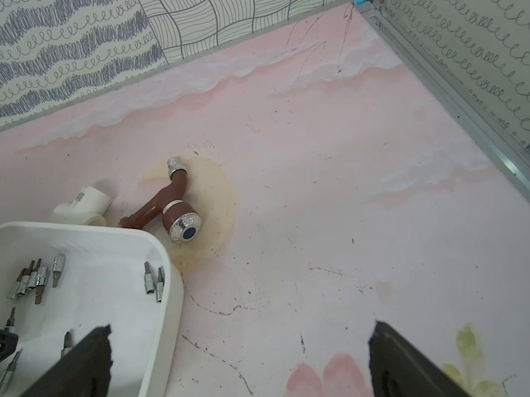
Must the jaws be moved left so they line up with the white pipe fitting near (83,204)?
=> Yes
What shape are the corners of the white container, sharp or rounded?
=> The corners of the white container are rounded.
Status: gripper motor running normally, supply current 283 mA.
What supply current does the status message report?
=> The reported supply current is 283 mA.
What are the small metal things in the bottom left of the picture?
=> They look like short metal screwdriver or socket bits.
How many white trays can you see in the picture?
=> There is one white tray.
